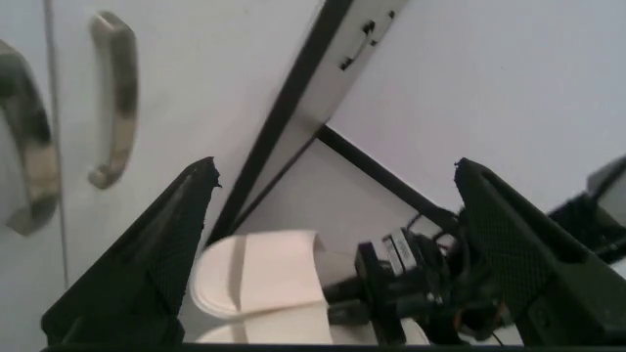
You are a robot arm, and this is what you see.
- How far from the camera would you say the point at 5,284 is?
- 9.0 inches
